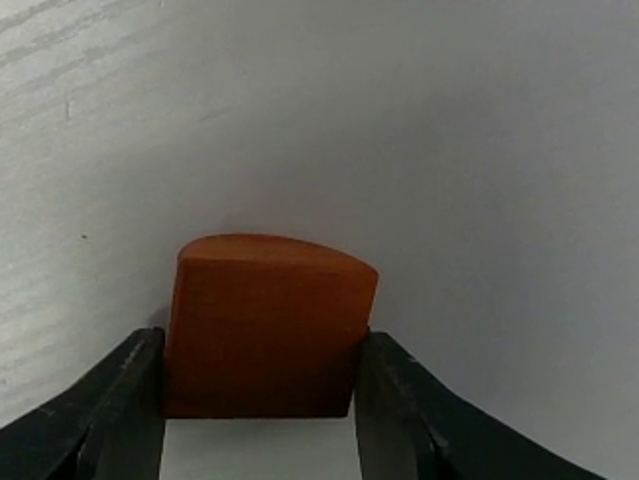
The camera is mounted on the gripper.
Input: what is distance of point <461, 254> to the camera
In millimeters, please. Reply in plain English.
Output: Point <461, 254> lies at roughly 152 millimeters from the camera.
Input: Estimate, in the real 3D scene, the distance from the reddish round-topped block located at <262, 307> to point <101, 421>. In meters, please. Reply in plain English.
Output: The Euclidean distance from the reddish round-topped block located at <262, 307> to point <101, 421> measures 0.041 meters.
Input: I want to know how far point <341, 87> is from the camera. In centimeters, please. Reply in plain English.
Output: Point <341, 87> has a depth from the camera of 13.9 centimeters.
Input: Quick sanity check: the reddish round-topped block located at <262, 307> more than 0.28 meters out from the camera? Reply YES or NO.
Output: NO
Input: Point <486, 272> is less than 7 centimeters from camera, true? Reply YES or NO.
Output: NO
